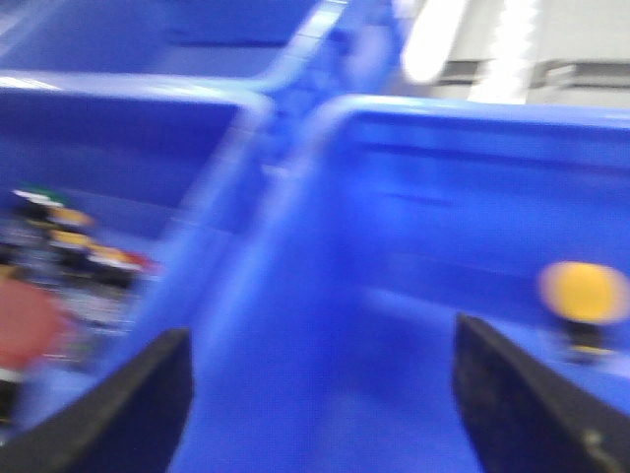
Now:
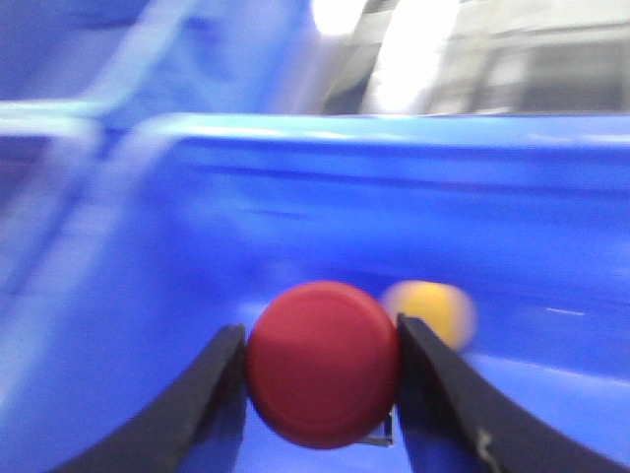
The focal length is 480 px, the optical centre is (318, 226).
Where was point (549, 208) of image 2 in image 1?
out of view
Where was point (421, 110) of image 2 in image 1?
hidden
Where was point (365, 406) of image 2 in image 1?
moved
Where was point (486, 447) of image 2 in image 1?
on the gripper
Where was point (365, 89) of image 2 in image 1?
hidden
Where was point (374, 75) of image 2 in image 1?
hidden
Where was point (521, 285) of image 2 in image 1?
out of view
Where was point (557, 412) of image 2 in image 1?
out of view
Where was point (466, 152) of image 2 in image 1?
out of view
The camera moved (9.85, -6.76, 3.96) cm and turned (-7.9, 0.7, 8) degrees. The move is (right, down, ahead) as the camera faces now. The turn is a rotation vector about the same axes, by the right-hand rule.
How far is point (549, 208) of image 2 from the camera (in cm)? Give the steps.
Match in image 1: out of view, so can't triangulate
Estimated depth ≈ 20.8 cm
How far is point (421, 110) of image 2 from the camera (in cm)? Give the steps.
Match in image 1: hidden, so can't triangulate
Estimated depth ≈ 38.7 cm
